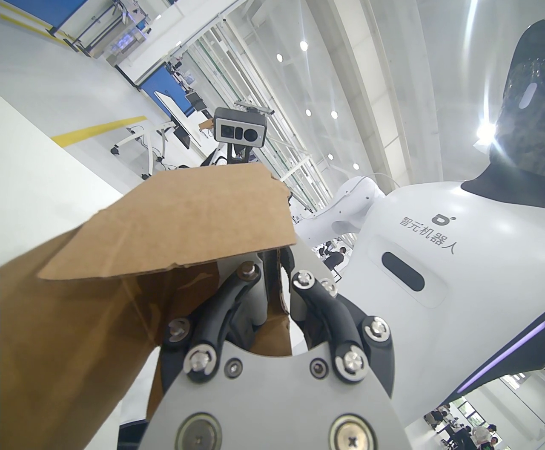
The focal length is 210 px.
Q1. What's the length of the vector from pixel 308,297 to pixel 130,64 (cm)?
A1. 638.4 cm.

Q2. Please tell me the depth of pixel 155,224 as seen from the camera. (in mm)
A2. 83 mm.

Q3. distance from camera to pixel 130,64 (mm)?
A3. 4215 mm.

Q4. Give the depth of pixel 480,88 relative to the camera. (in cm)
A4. 262.3 cm.

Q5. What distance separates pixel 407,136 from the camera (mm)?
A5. 4165 mm.

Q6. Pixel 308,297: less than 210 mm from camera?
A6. Yes.

